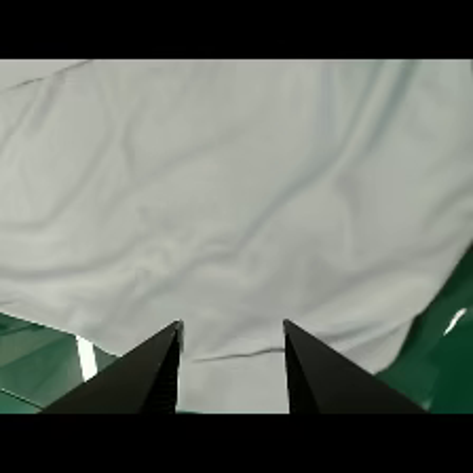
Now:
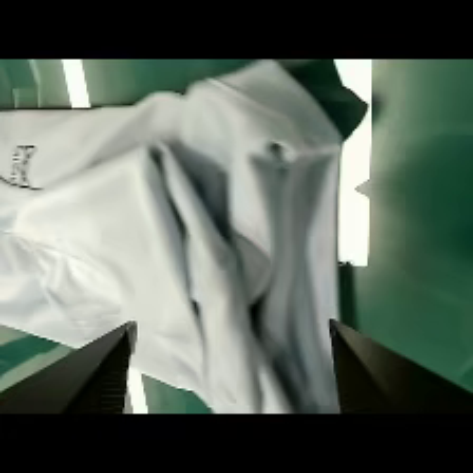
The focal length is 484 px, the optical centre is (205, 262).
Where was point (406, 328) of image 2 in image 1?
out of view
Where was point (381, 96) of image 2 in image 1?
out of view
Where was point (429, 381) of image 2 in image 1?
on the gripper
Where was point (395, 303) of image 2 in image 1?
out of view
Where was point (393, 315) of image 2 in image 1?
out of view
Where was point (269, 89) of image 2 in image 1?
out of view
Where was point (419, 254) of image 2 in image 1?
out of view
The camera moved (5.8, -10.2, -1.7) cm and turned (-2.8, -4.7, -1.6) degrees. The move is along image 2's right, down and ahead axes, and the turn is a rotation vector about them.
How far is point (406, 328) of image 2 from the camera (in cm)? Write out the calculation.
Same point in image 1: out of view, so can't triangulate
Depth ≈ 18.7 cm
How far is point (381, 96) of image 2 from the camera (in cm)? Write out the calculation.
Same point in image 1: out of view, so can't triangulate
Depth ≈ 15.9 cm
